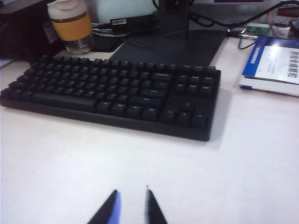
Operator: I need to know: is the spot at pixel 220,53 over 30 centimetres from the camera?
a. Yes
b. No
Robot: a
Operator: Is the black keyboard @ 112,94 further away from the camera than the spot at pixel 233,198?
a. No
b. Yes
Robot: b
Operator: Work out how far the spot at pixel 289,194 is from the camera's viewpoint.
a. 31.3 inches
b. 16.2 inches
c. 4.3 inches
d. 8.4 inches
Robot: d
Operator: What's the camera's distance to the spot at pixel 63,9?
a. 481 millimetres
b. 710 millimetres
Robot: a
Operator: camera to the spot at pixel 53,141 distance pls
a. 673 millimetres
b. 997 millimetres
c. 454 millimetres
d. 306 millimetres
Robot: d
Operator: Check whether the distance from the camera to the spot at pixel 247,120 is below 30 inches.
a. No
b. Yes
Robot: b
